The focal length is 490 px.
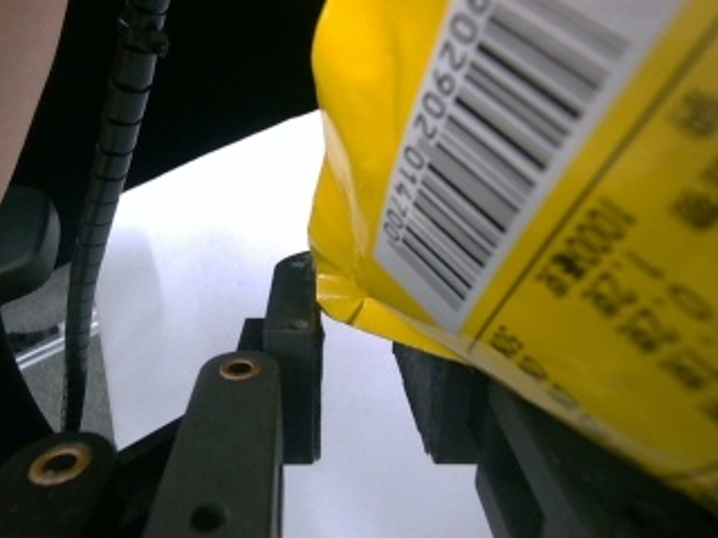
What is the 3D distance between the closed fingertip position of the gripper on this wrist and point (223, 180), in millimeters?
275

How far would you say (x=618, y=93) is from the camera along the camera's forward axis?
42 millimetres

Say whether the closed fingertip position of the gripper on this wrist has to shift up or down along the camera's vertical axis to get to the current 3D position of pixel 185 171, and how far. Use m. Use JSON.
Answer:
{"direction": "up", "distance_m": 0.083}

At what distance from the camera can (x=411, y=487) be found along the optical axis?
20.1 cm

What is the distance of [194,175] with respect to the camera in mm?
368

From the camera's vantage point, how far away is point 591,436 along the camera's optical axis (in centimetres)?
6.1

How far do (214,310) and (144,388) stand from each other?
0.057 metres

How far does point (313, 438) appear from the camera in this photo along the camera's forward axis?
0.086m

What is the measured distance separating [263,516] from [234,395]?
2.0 cm

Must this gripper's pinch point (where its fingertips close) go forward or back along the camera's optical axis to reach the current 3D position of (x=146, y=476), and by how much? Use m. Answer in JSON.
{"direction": "back", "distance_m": 0.047}

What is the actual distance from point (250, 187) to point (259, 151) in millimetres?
43

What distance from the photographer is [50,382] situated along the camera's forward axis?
106.2cm

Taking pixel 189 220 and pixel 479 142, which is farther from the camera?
pixel 189 220

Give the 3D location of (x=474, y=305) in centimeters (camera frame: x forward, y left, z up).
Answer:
(6.3, -1.4, -0.5)

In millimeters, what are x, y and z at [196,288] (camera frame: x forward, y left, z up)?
(291, 100, -12)

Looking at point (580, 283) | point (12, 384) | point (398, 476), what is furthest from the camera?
point (12, 384)

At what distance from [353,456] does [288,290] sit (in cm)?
14.3

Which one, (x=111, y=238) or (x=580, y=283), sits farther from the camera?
(x=111, y=238)

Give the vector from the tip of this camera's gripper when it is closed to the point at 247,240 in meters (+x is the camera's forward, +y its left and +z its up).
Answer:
(0.199, 0.072, 0.025)

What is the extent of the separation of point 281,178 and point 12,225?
6.70 inches

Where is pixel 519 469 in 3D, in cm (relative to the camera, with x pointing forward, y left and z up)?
(7.6, -2.4, -3.0)

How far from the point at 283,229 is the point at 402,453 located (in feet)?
0.529

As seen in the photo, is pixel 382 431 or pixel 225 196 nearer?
pixel 382 431

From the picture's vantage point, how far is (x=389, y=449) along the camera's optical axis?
0.212m

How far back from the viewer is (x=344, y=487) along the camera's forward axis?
0.671ft

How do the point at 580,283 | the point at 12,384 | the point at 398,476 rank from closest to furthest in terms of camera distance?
the point at 580,283 < the point at 398,476 < the point at 12,384

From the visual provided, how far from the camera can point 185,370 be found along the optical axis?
0.253m
